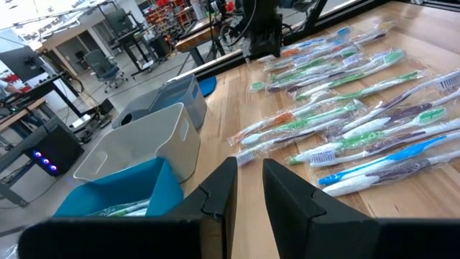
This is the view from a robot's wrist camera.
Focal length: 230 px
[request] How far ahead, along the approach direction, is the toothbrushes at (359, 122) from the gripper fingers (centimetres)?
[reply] 20.4
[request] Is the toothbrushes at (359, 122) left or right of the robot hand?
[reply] right
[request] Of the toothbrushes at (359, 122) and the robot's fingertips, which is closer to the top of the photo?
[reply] the toothbrushes at (359, 122)
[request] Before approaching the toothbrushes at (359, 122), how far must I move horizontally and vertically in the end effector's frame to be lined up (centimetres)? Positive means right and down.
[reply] (16.2, 4.0)
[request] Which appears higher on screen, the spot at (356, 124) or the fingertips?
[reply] the spot at (356, 124)
